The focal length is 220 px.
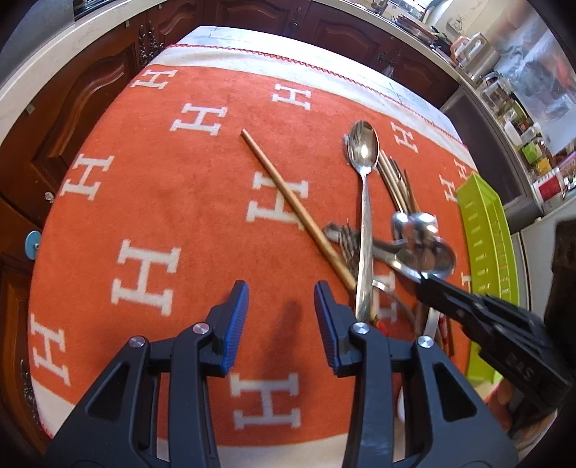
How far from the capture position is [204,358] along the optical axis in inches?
2.64

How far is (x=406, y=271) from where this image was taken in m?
0.167

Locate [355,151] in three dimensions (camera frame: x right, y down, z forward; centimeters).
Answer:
(7.3, -7.4, 20.4)

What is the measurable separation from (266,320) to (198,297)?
4.6cm

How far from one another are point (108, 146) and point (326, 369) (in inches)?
10.08

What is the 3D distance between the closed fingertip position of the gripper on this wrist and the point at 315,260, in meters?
0.039

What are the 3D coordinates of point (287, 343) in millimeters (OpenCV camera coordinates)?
(3, 77, 131)

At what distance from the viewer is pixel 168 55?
0.704ft

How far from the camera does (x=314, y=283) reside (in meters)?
0.153

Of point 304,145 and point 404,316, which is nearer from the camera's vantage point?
point 404,316

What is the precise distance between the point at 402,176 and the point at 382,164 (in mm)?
28

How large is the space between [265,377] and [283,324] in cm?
3.9

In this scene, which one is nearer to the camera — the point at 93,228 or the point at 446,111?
the point at 93,228

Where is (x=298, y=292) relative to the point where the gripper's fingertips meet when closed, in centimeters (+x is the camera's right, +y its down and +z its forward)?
(1.1, 1.0, 1.6)

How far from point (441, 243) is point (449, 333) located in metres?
0.107

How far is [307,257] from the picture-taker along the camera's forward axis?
15.8 centimetres

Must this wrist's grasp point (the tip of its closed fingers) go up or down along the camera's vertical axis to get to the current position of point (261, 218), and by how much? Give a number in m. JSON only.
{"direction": "up", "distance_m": 0.041}

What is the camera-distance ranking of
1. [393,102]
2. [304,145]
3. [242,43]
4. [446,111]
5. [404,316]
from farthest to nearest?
[446,111], [393,102], [242,43], [304,145], [404,316]

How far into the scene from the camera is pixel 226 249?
0.145m

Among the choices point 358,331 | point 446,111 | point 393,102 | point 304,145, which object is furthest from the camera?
point 446,111

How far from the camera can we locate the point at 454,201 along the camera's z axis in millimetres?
254

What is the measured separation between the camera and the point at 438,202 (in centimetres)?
23.7

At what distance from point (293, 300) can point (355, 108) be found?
25.7 centimetres

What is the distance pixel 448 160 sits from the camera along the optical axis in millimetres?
300

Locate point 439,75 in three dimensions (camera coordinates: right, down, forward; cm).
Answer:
(68.4, -66.0, 60.8)

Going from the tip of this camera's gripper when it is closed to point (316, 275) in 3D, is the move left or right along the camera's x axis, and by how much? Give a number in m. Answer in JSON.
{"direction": "right", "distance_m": 0.025}
